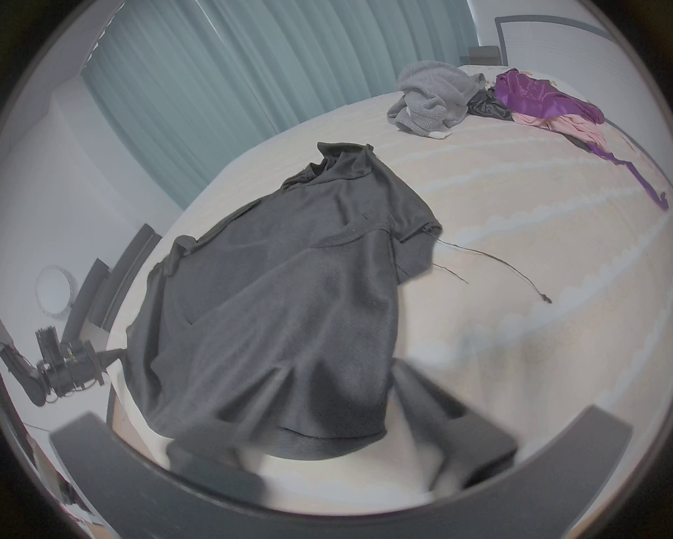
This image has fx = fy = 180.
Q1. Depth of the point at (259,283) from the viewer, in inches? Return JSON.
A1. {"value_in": 6.6}

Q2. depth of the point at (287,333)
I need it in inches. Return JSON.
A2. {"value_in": 5.4}

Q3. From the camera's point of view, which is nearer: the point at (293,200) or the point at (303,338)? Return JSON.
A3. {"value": "point at (303,338)"}

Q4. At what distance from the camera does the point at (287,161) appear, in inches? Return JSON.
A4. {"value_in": 16.2}

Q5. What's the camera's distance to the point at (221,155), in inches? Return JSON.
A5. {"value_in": 54.0}

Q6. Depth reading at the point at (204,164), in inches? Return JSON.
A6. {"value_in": 56.0}

